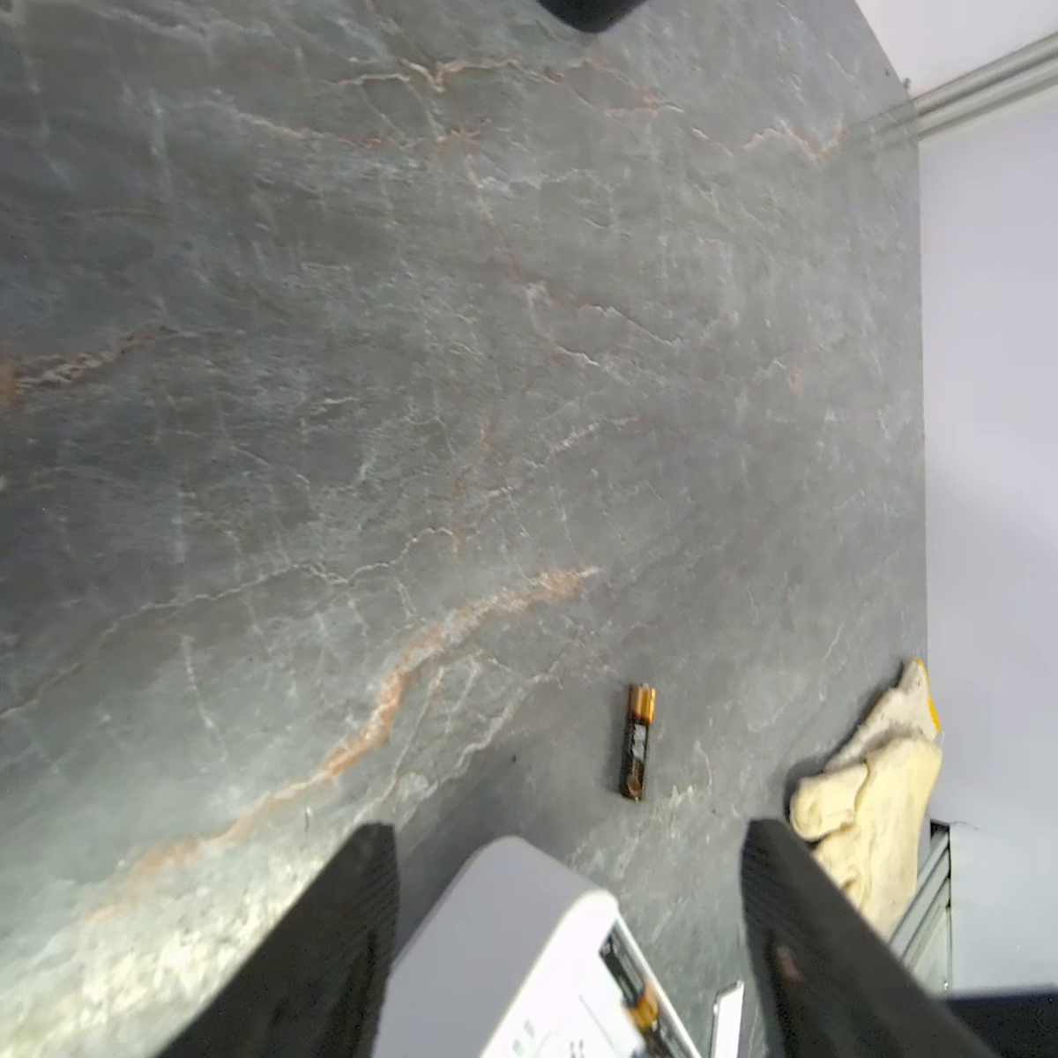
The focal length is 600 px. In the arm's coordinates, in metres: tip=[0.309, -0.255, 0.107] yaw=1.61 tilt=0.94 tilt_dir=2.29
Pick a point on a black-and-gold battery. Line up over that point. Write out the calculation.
Black-and-gold battery: pixel (641, 699)
Spot straight below the gripper: (309, 743)
Error right in the image ≈ 0.136 m
Error up in the image ≈ -0.010 m (as if seen from straight overhead; perspective puts the point's pixel above the landing spot)
Image right, in the arm's axes = (cos(yaw), sin(yaw)) = (cos(1.61), sin(1.61)) = (-0.039, 0.999)
Image up, in the arm's axes = (-sin(yaw), cos(yaw)) = (-0.999, -0.039)
Move = error right * image right + error up * image up = 0.136 * (-0.039, 0.999) + (-0.010) * (-0.999, -0.039) = (0.005, 0.136) m
Goal = tip + move = (0.309, -0.255) + (0.005, 0.136) = (0.314, -0.119) m
Length of the move = sqrt(0.005^2 + 0.136^2) = 0.136 m
Lined up before moving (within 0.02 m)? 0.136 >= 0.02, so no
